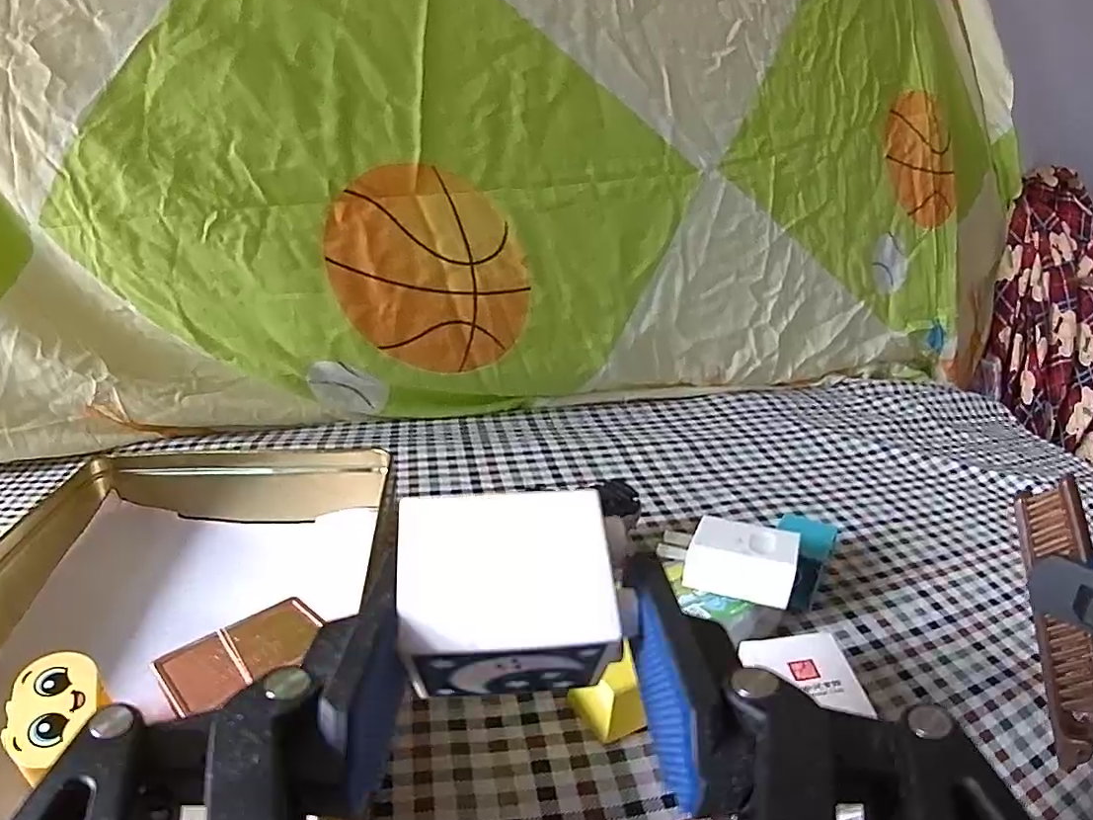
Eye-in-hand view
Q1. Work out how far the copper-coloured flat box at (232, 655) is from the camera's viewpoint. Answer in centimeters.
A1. Somewhere near 20.0 cm.

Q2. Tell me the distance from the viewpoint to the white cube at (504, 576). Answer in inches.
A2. The depth is 4.0 in.

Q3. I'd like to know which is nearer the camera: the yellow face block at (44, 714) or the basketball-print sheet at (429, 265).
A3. The yellow face block is closest.

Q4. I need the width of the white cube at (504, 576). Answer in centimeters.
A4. Around 3.7 cm across.

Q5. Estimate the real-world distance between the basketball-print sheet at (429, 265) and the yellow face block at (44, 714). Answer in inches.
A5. Approximately 14.7 in.

